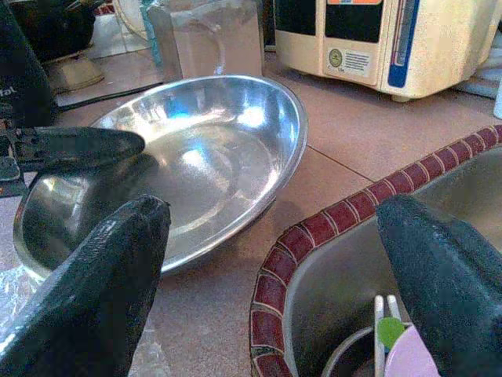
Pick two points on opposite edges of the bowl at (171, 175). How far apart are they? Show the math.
Physical span ≈ 16.7 cm
Endpoints: (18, 256), (302, 107)
Span in the image = √((302 − 18)² + (256 − 107)²) = 321 px
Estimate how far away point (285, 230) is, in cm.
19.5
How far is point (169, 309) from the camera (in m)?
0.157
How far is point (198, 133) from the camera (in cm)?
25.5
